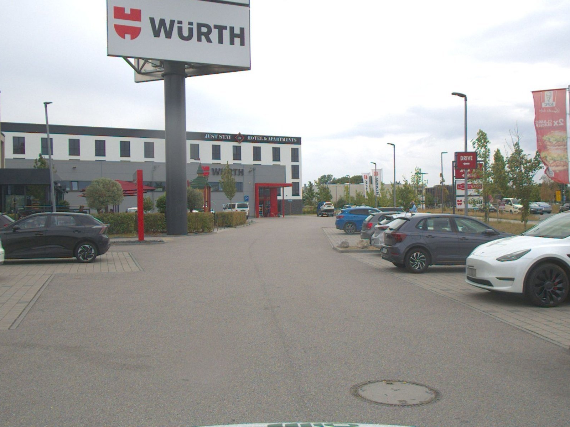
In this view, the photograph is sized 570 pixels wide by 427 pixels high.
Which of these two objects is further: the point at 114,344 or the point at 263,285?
the point at 263,285

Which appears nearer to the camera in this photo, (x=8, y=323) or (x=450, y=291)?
(x=8, y=323)

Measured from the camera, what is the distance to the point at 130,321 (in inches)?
321

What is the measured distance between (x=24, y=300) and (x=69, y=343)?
4050 millimetres

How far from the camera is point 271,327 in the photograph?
306 inches

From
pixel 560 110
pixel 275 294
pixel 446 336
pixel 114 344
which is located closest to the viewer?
pixel 114 344

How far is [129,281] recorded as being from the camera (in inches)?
507

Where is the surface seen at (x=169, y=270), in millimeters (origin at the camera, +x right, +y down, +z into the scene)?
(-3071, 1456, 15242)

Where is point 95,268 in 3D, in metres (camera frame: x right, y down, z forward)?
(-5.31, 1.48, 16.10)

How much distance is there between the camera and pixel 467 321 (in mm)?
8131

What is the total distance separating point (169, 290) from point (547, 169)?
742 inches

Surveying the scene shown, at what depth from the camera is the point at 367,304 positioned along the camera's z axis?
9726 mm

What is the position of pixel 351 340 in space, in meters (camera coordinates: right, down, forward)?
(0.80, 1.46, 6.96)

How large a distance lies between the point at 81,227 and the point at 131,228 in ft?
49.6

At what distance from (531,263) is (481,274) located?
2.80 ft

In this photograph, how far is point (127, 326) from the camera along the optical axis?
7.73m

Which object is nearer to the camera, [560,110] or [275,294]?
[275,294]

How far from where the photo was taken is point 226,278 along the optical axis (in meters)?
13.6

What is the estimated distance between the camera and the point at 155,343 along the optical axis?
683 cm

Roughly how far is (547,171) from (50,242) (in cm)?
1969

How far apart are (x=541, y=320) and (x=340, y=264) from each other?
8970 mm

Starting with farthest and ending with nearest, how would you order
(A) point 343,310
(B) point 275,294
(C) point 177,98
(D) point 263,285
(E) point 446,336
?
(C) point 177,98 → (D) point 263,285 → (B) point 275,294 → (A) point 343,310 → (E) point 446,336

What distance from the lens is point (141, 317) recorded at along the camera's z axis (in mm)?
8513
